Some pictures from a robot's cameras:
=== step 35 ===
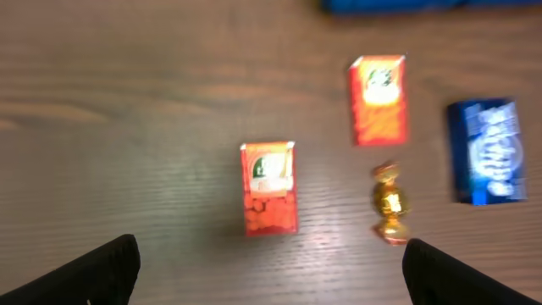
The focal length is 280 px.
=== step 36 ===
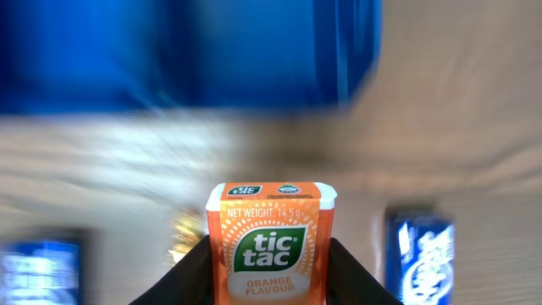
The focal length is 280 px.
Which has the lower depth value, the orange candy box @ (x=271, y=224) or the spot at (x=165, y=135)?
orange candy box @ (x=271, y=224)
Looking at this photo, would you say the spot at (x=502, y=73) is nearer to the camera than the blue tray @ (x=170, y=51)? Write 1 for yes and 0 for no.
0
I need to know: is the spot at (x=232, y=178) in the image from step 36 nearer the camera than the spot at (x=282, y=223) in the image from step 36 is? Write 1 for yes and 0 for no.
0
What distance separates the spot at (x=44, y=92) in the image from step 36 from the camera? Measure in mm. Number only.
180
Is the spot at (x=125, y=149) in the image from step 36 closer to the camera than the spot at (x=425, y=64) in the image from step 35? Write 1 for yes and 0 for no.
1
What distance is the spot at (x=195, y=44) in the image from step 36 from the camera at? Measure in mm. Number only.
189
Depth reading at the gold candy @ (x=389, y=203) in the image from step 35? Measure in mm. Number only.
205
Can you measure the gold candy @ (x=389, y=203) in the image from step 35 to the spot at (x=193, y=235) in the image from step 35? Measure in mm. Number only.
148
